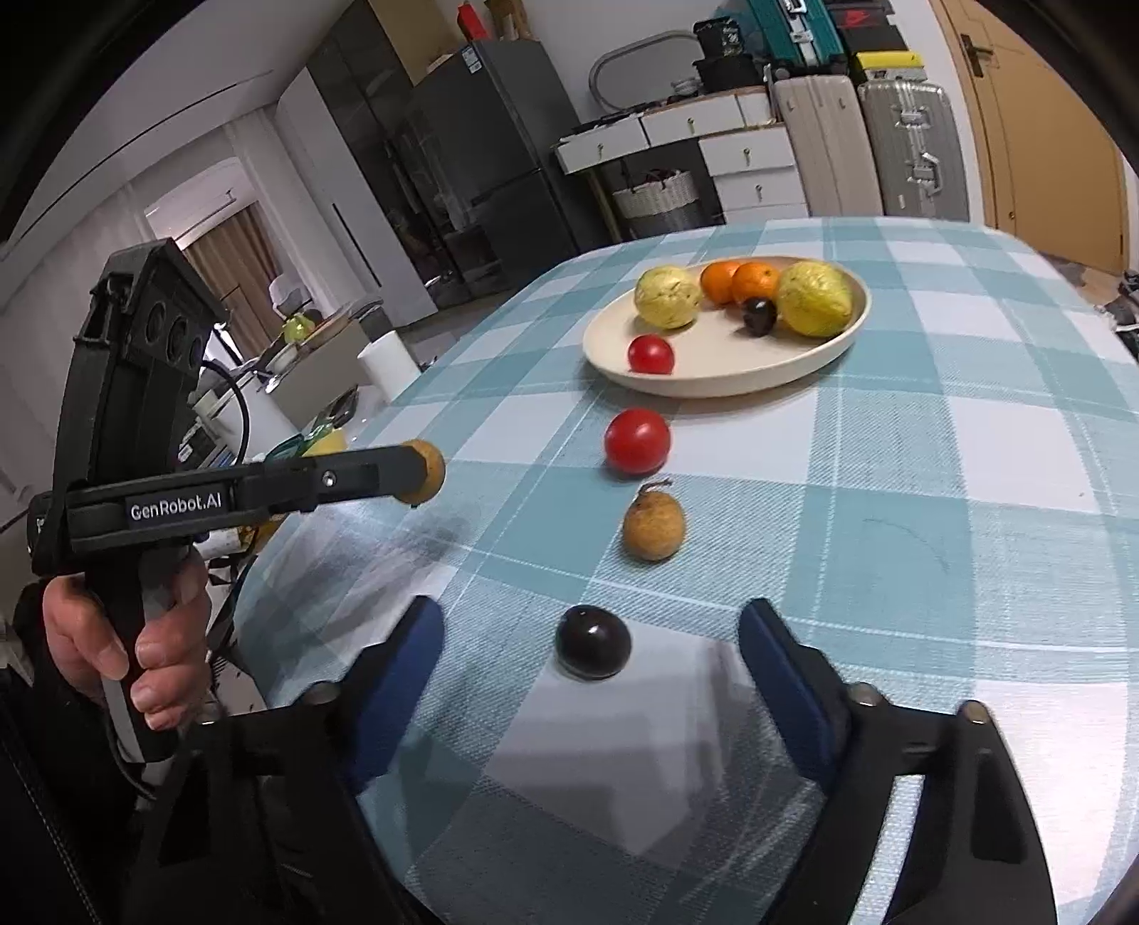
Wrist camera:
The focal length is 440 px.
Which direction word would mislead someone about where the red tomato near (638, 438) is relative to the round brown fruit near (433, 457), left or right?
left
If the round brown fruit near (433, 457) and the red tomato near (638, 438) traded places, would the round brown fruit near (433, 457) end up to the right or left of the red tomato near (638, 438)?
right
